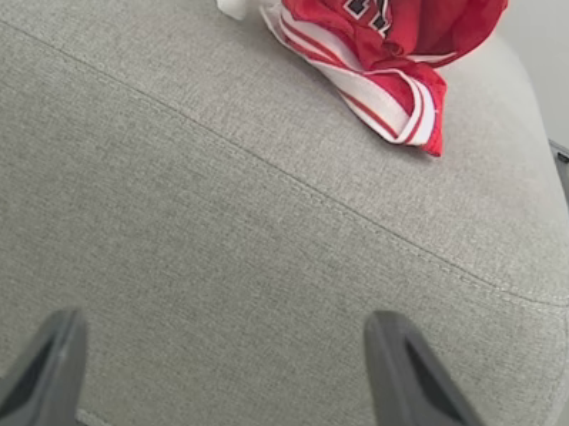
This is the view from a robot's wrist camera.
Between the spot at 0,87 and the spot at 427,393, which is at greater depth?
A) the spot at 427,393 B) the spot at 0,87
B
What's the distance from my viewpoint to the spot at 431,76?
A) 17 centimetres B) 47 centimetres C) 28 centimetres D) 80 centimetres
B
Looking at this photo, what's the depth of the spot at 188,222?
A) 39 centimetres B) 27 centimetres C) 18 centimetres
A
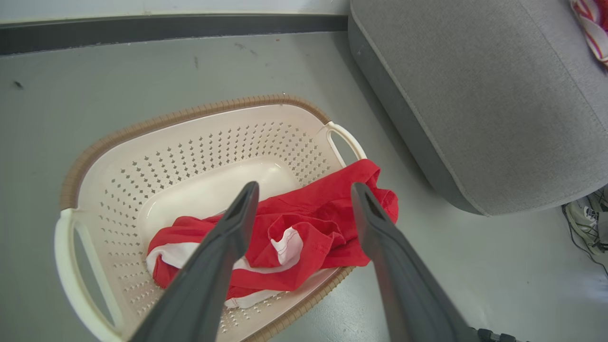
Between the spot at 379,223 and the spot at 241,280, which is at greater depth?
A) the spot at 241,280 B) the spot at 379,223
A
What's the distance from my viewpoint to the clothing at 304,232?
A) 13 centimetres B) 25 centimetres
B
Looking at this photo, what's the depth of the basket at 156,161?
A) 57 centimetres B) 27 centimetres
B
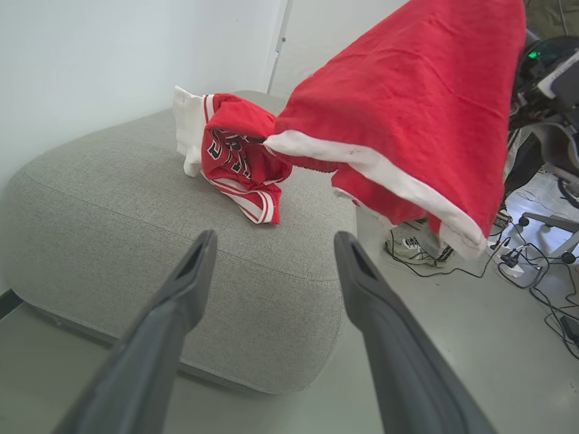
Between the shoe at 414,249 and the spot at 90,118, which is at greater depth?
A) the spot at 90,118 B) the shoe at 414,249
B
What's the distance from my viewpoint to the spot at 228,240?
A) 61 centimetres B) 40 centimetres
B
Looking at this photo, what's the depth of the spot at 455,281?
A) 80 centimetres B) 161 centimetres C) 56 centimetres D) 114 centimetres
D
